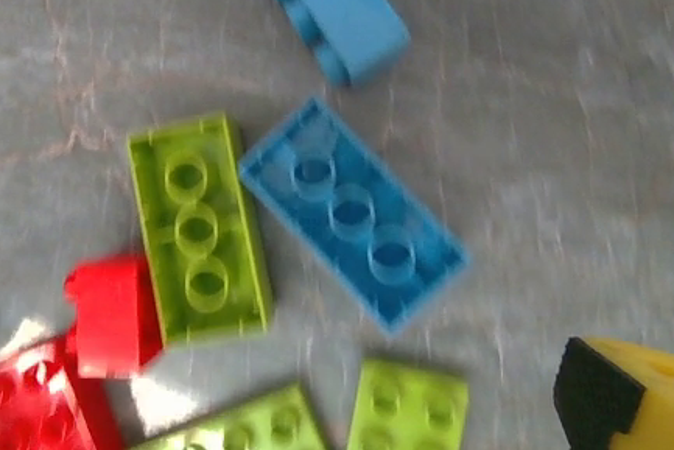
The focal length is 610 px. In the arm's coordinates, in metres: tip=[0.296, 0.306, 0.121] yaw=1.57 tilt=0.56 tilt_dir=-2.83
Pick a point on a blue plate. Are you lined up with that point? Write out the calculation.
Blue plate: at (354, 212)
Going straight down, the gripper lands at: (317, 270)
Offset right in the picture ≈ 0.012 m
Offset up in the picture ≈ 0.020 m
Picture right, in the arm's axes = (cos(yaw), sin(yaw)) = (cos(1.57), sin(1.57)) = (0.001, 1.000)
Picture up, in the arm's axes = (-sin(yaw), cos(yaw)) = (-1.000, 0.001)
Move = offset right × picture right + offset up × picture up = 0.012 × (0.001, 1.000) + 0.020 × (-1.000, 0.001) = (-0.020, 0.012) m
New position = tip + move = (0.296, 0.306) + (-0.020, 0.012) = (0.276, 0.318) m
Distance to move = √((-0.020)² + 0.012²) = 0.023 m
Lined up (within 0.02 m)? 0.023 ≥ 0.02, so no
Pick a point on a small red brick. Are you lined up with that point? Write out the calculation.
Small red brick: at (112, 313)
Going straight down, the gripper lands at: (317, 270)
Offset right in the picture ≈ -0.056 m
Offset up in the picture ≈ -0.009 m
Picture right, in the arm's axes = (cos(yaw), sin(yaw)) = (cos(1.57), sin(1.57)) = (0.001, 1.000)
Picture up, in the arm's axes = (-sin(yaw), cos(yaw)) = (-1.000, 0.001)
Move = offset right × picture right + offset up × picture up = -0.056 × (0.001, 1.000) + (-0.009) × (-1.000, 0.001) = (0.009, -0.056) m
New position = tip + move = (0.296, 0.306) + (0.009, -0.056) = (0.305, 0.250) m
Distance to move = √(0.009² + (-0.056)²) = 0.057 m
Lined up (within 0.02 m)? 0.057 ≥ 0.02, so no
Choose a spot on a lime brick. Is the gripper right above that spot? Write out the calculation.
Lime brick: at (200, 223)
Going straight down, the gripper lands at: (317, 270)
Offset right in the picture ≈ -0.034 m
Offset up in the picture ≈ 0.016 m
Picture right, in the arm's axes = (cos(yaw), sin(yaw)) = (cos(1.57), sin(1.57)) = (0.001, 1.000)
Picture up, in the arm's axes = (-sin(yaw), cos(yaw)) = (-1.000, 0.001)
Move = offset right × picture right + offset up × picture up = -0.034 × (0.001, 1.000) + 0.016 × (-1.000, 0.001) = (-0.016, -0.034) m
New position = tip + move = (0.296, 0.306) + (-0.016, -0.034) = (0.280, 0.272) m
Distance to move = √((-0.016)² + (-0.034)²) = 0.038 m
Lined up (within 0.02 m)? 0.038 ≥ 0.02, so no
